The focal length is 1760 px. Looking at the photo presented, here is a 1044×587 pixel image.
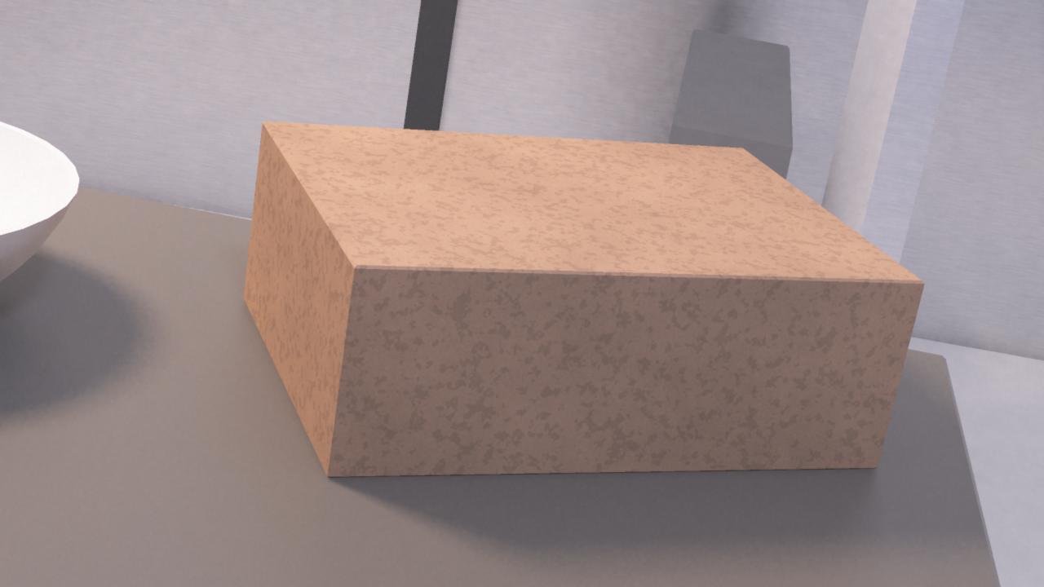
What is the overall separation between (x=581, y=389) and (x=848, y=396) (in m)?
0.094

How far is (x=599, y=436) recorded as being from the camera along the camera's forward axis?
0.549 meters

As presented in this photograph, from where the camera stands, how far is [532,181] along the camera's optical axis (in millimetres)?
600

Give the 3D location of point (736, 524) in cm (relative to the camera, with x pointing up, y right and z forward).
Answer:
(-7.0, 6.5, 53.7)

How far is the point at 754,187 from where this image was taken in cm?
63.5

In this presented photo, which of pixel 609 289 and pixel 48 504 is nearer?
pixel 48 504

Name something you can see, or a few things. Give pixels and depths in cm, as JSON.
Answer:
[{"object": "box", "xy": [566, 306], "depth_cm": 52.6}]

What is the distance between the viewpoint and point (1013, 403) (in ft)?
8.575

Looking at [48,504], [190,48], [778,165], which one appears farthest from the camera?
[190,48]

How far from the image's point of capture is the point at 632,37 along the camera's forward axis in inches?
105.58

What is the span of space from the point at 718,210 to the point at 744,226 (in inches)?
0.59

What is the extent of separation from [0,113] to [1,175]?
7.494 ft

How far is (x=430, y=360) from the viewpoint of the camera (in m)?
0.519

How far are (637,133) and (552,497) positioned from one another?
2227 millimetres

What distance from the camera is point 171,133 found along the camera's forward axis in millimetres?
2801

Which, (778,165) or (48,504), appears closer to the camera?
(48,504)

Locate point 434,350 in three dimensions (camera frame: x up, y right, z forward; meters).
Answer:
(-0.017, -0.026, 0.518)

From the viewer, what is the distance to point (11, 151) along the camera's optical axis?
0.638m
